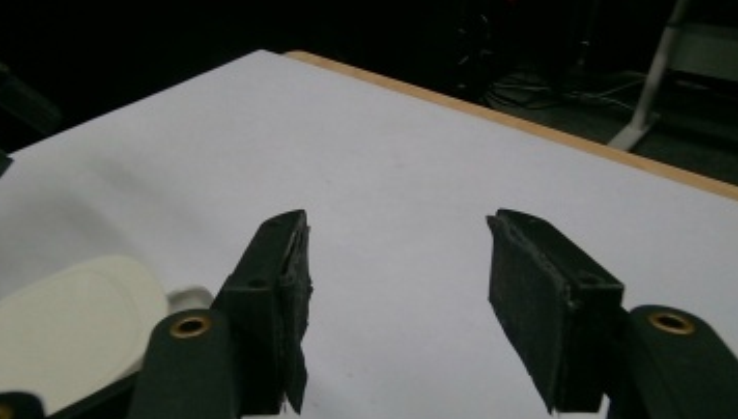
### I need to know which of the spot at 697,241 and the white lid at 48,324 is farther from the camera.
The spot at 697,241

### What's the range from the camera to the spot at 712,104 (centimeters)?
Roughly 174.0cm

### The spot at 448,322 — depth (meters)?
Roughly 0.301m

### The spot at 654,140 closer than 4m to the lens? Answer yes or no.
Yes

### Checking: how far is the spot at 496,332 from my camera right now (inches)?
Roughly 11.6in

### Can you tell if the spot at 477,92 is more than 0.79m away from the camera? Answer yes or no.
Yes

